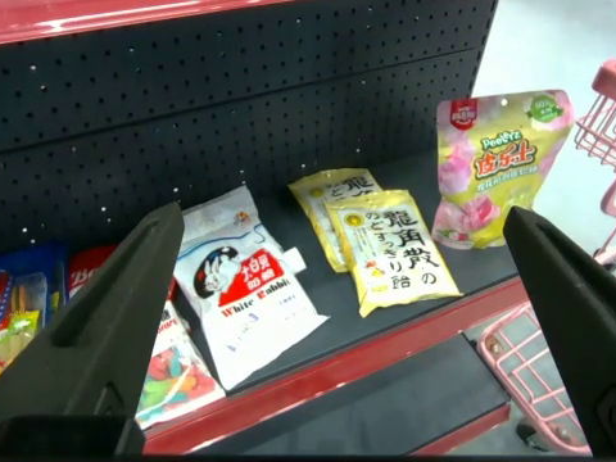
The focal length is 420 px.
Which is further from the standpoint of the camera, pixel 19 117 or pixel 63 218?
pixel 63 218

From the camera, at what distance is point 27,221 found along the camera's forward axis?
52.4 cm

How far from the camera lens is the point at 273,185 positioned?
25.36 inches

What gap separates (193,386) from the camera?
42.9 cm

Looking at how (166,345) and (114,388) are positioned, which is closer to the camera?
(114,388)

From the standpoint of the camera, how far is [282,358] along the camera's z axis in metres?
0.46

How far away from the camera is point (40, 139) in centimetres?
47.2

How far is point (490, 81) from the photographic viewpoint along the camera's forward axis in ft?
6.73

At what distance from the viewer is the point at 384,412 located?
2.626 feet

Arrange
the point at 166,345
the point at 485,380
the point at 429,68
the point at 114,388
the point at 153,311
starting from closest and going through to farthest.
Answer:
the point at 114,388, the point at 153,311, the point at 166,345, the point at 429,68, the point at 485,380

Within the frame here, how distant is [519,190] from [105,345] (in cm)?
55.4

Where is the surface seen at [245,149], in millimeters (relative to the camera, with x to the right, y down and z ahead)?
(-85, -112, 586)

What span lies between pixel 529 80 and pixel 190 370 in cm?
223.7

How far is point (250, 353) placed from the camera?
453 mm

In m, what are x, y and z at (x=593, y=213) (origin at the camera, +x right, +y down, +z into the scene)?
(0.947, -0.057, 1.367)

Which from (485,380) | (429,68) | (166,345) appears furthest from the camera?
(485,380)

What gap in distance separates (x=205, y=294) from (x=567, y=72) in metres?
2.38

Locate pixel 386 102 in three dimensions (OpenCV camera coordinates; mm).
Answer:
(119, -193, 631)

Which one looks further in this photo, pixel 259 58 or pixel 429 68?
pixel 429 68

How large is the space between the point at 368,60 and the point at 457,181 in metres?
0.21

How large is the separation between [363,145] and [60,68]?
1.356 ft

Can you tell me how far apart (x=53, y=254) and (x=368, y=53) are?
0.49 metres

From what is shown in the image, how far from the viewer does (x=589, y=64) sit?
2.19m
